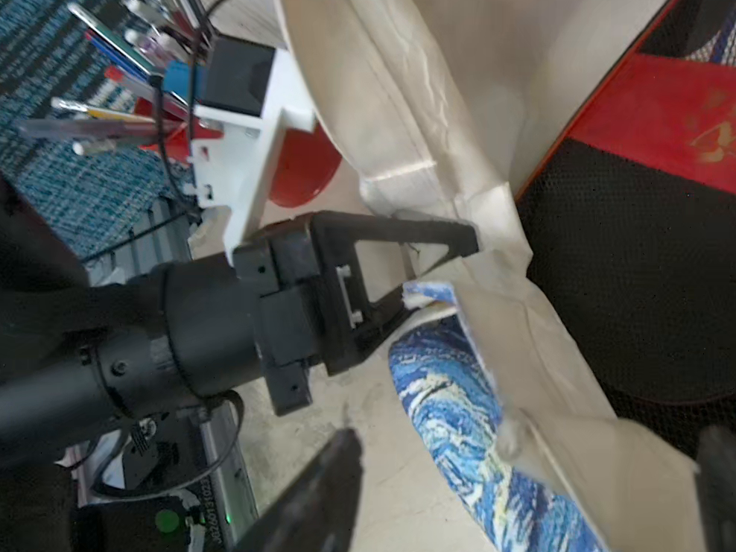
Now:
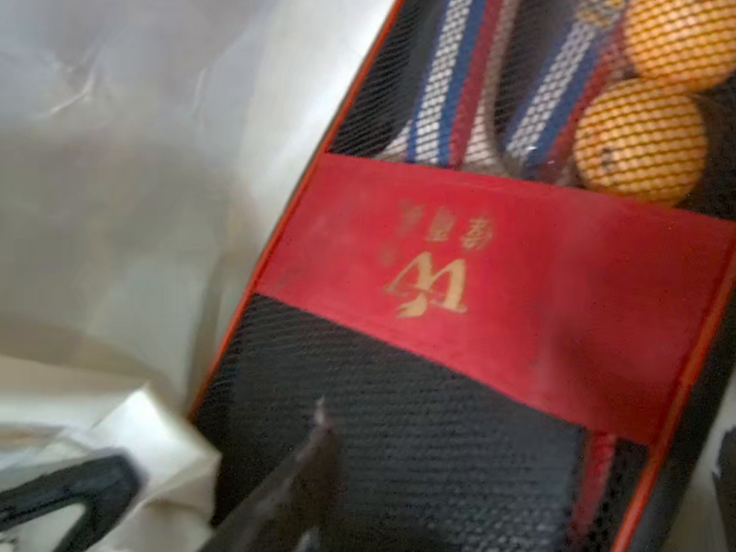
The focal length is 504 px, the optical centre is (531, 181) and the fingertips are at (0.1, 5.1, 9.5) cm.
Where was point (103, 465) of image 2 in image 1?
[463, 228]
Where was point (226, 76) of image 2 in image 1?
out of view
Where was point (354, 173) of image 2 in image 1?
[664, 66]
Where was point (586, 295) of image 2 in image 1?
out of view
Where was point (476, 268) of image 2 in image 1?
out of view
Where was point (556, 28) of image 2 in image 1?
out of view
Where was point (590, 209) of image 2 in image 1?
out of view
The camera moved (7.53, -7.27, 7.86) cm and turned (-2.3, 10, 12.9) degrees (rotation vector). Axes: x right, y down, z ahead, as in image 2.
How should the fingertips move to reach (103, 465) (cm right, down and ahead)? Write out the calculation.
Match in image 1: (463, 228)
Lens distortion: small
Without the rotation = (463, 228) rotated by (2.3, -10, -12.9) degrees = (382, 234)
Shift in x = 382 − 103 = 279 px
Pixels from centre = 382 − 531 = -149 px
Depth = (focal length × move right − pixels from centre × move ahead) ÷ shift = (504 × 7.53 − (-149) × 7.86) ÷ 279 = (3795.12 − (-1171.14)) ÷ 279 = 4966.26 ÷ 279 = 17.8 cm
Right of the camera ≈ -15.2 cm
Down from the camera ≈ 9.4 cm
Offset = (right, down, depth) − fingertips = (-15.2, 9.4, 17.8) − (0.1, 5.1, 9.5) = (-15.3, 4.3, 8.3) cm
Would the fingertips close on that exact spot? no
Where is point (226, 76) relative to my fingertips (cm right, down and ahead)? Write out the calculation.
Match in image 1: out of view, so can't triangulate
Depth ≈ 20.2 cm
Right of the camera ≈ -12.3 cm
Down from the camera ≈ -3.9 cm
Offset = (right, down, depth) − fingertips = (-12.3, -3.9, 20.2) − (0.1, 5.1, 9.5) = (-12.4, -9.0, 10.7) cm
Would the fingertips close on that exact spot? no
